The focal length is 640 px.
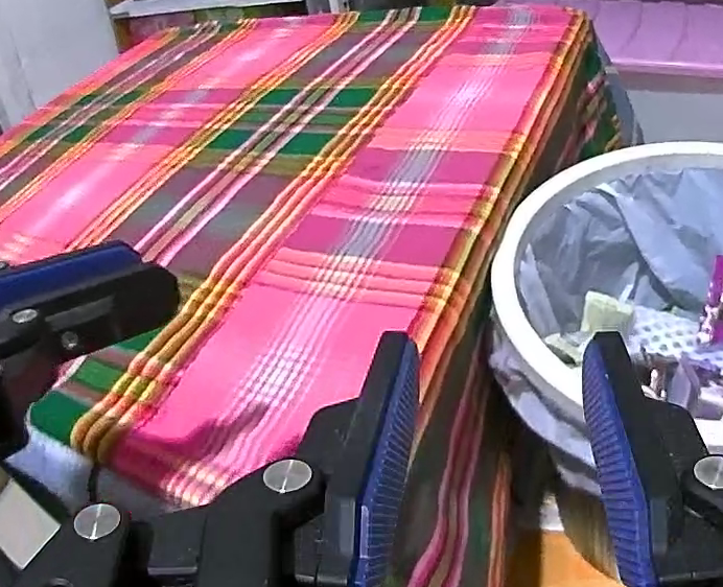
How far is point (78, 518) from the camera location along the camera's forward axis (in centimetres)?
7.8

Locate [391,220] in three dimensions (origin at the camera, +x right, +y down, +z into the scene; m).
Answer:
(0.016, -0.040, 0.357)

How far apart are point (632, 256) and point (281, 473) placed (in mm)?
404

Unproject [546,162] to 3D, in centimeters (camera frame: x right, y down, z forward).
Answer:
(12.9, -9.1, 43.1)

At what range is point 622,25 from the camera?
986 mm

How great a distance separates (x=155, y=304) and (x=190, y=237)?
0.225 m

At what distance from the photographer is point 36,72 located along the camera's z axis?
1423 millimetres

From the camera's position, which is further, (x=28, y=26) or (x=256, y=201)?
(x=28, y=26)

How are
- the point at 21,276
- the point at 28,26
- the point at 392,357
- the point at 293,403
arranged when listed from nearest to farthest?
the point at 392,357 → the point at 21,276 → the point at 293,403 → the point at 28,26

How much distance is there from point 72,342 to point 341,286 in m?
0.182

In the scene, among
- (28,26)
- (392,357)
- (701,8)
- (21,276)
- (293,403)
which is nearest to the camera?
(392,357)

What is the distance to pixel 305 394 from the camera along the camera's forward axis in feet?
0.900

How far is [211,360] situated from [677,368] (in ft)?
0.875

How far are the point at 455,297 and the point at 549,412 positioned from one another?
73 mm

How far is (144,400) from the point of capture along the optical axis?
0.286 metres

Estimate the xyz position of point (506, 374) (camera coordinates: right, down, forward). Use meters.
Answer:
(0.071, 0.042, 0.317)

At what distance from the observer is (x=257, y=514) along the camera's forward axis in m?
0.080

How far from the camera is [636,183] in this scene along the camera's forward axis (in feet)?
1.321

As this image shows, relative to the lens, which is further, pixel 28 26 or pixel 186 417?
pixel 28 26

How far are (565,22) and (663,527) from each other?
57.1 centimetres

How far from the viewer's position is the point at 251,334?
0.309m

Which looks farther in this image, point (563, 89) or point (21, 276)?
point (563, 89)

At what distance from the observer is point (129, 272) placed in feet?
0.562
